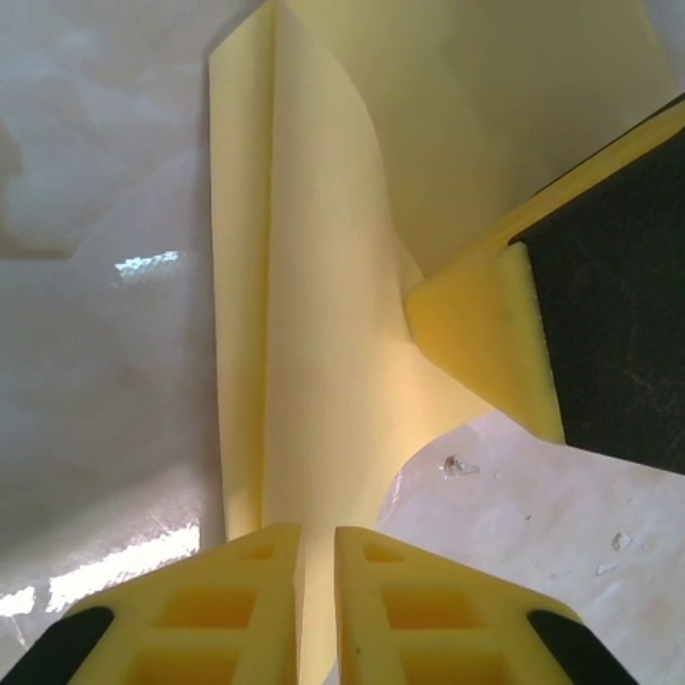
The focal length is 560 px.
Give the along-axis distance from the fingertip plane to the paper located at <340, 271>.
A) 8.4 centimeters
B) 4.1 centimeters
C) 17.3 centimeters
B
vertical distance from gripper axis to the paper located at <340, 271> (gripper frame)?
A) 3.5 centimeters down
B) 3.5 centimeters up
B
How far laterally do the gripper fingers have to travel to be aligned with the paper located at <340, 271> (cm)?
0.4 centimeters right
